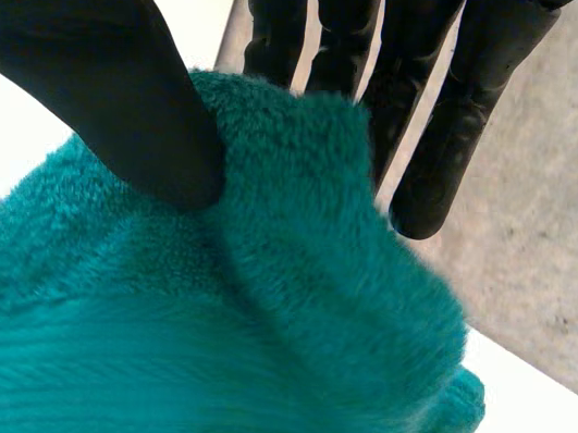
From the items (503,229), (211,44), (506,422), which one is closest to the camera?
(506,422)

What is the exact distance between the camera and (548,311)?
1.887ft

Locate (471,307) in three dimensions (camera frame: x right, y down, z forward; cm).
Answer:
(27.2, 13.5, 63.5)

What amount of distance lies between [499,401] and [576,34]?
462 mm

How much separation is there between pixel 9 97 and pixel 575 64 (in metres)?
0.809

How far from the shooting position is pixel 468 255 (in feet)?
2.085

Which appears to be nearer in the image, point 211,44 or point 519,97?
point 519,97

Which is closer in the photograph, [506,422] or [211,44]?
[506,422]

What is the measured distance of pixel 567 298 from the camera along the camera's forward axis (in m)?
0.561

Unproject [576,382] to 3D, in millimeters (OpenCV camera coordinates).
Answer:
(377, 218, 557)

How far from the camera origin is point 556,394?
1.754ft

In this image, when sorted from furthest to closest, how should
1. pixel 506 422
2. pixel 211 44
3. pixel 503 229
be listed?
pixel 211 44 > pixel 503 229 > pixel 506 422

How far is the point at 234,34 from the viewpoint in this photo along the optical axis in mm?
903

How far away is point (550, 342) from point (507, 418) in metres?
0.181

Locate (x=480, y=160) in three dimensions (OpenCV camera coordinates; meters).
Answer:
(0.276, -0.081, 0.621)

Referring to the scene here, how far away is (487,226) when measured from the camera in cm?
61.8

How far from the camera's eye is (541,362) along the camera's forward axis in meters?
0.580

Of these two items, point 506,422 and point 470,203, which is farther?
point 470,203

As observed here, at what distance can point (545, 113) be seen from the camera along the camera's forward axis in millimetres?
570

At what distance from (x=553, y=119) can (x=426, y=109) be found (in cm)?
17.4

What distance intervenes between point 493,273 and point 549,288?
0.071 meters

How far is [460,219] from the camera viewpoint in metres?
0.640

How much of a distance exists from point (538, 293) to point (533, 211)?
112mm
